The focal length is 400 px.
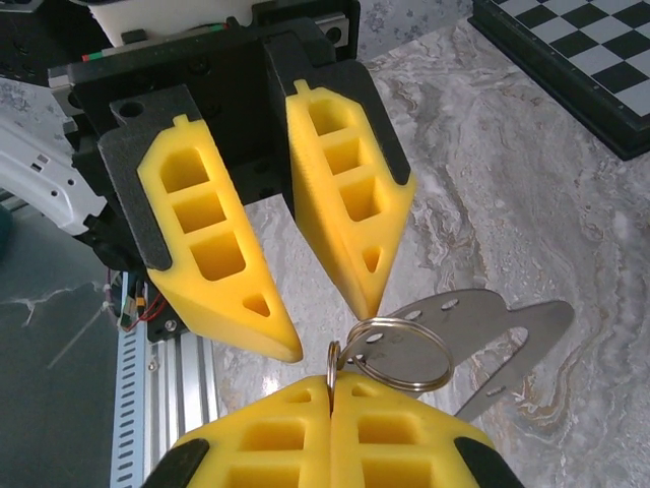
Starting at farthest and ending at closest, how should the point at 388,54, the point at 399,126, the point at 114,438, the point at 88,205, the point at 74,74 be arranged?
the point at 388,54
the point at 399,126
the point at 114,438
the point at 88,205
the point at 74,74

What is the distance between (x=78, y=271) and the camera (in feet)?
1.956

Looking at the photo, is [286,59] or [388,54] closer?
[286,59]

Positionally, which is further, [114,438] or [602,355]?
[114,438]

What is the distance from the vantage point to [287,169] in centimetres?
13.3

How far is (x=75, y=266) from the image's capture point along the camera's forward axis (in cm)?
60.3

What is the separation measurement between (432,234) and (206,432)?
40.9 centimetres

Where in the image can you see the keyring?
[447,357]

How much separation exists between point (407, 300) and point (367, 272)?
1.086 feet

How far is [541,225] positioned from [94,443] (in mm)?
544

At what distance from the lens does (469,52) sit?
0.593 meters

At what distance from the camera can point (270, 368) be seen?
0.423 metres

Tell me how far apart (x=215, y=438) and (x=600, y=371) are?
0.372 metres

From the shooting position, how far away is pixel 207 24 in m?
0.128

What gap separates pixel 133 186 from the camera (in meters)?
0.093

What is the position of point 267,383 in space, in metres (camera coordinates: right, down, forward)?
(-0.062, 0.146, 0.415)

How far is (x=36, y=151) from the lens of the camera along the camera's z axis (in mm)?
369

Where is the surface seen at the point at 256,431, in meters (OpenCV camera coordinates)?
(-0.013, 0.034, 0.071)
